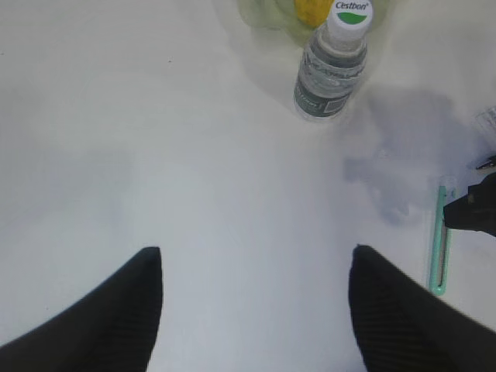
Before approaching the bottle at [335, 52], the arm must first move 0.068 metres to the right and 0.053 metres up.
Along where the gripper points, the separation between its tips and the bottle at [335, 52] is 0.233 metres.
